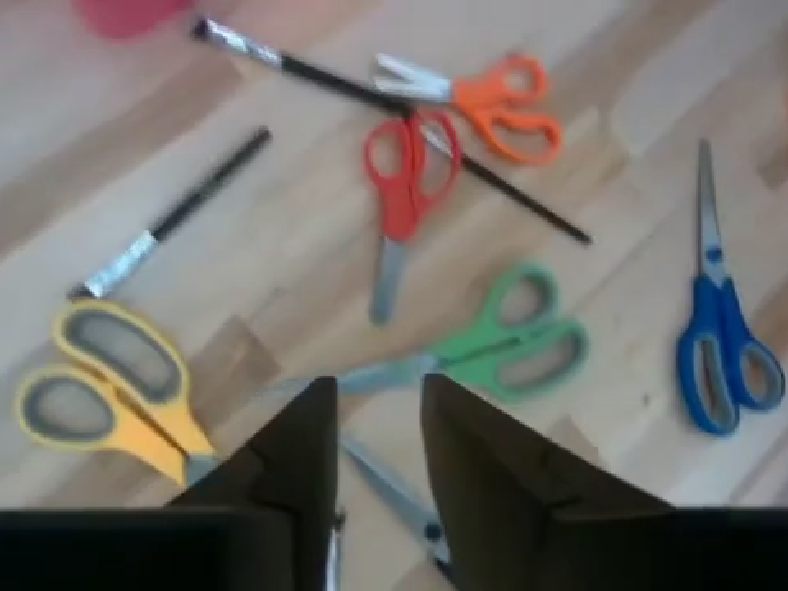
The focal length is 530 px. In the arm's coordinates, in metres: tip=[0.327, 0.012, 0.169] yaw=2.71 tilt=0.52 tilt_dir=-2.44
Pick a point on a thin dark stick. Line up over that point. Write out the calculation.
Thin dark stick: at (215, 33)
Where the gripper would land: (279, 377)
Error right in the image ≈ -0.037 m
Error up in the image ≈ 0.184 m
Image right, in the arm's axes = (cos(yaw), sin(yaw)) = (cos(2.71), sin(2.71)) = (-0.908, 0.418)
Image up, in the arm's axes = (-sin(yaw), cos(yaw)) = (-0.418, -0.908)
Move = error right × image right + error up × image up = -0.037 × (-0.908, 0.418) + 0.184 × (-0.418, -0.908) = (-0.043, -0.183) m
Goal = tip + move = (0.327, 0.012) + (-0.043, -0.183) = (0.284, -0.171) m
Length of the move = √((-0.043)² + (-0.183)²) = 0.188 m
Lined up before moving (within 0.02 m)? 0.188 ≥ 0.02, so no
